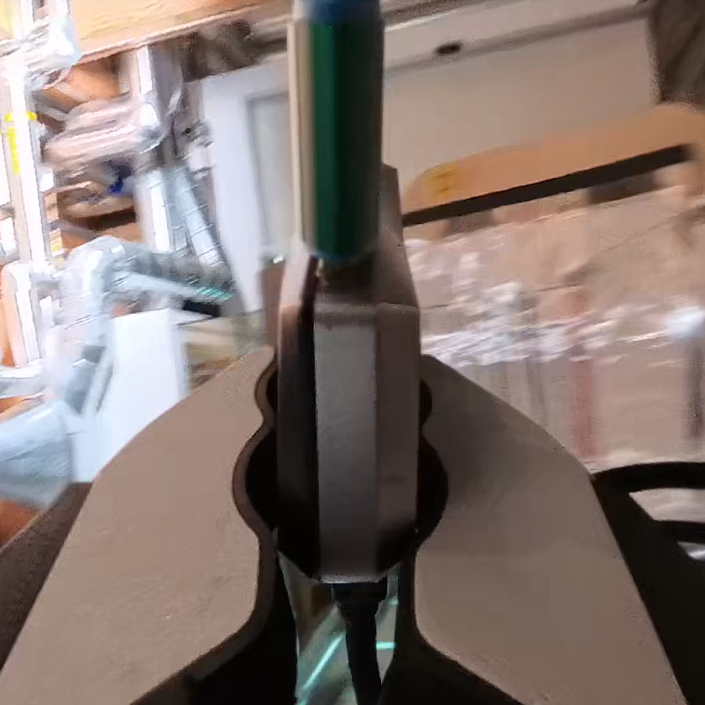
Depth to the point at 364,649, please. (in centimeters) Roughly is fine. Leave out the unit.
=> 11
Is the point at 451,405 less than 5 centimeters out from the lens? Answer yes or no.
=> No
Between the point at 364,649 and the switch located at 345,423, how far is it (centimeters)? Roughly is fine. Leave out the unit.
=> 5
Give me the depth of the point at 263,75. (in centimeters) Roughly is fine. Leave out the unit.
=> 436
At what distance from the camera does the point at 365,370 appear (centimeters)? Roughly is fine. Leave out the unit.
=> 8
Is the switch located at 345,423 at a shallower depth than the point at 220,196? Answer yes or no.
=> Yes
